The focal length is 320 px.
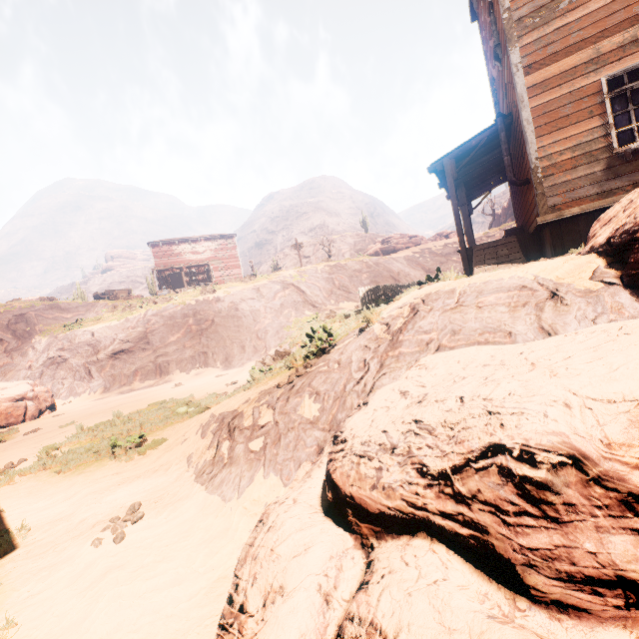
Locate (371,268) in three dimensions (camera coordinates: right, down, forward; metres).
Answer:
(4.73, -4.64, 28.83)

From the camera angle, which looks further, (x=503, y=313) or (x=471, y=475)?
(x=503, y=313)

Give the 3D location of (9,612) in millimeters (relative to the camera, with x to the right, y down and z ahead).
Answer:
(-3114, 2943, 3209)

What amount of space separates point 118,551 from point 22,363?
25207 millimetres

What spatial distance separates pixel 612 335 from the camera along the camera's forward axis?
227 centimetres

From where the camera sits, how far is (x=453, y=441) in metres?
1.80

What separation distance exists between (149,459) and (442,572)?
6.91 meters

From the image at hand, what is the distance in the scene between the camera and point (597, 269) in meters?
3.45

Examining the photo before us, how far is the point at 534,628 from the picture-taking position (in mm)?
1272

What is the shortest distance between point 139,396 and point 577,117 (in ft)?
61.8

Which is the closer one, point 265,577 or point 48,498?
point 265,577

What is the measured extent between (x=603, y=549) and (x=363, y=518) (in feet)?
3.95

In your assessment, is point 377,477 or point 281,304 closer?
point 377,477

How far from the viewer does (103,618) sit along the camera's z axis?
2883 mm

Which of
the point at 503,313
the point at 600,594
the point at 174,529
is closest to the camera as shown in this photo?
the point at 600,594

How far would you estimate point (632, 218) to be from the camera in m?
3.29

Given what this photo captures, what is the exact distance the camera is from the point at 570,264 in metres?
3.79

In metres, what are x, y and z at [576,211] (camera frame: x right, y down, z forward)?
(5.31, -2.24, 6.59)

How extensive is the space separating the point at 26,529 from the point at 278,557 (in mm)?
5225

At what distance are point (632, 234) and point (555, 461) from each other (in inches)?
124

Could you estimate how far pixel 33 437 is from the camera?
11141mm

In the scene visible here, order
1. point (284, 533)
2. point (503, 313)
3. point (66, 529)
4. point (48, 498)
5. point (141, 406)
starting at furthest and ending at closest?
point (141, 406) > point (48, 498) > point (66, 529) > point (503, 313) > point (284, 533)

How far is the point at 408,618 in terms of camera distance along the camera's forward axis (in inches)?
52.4
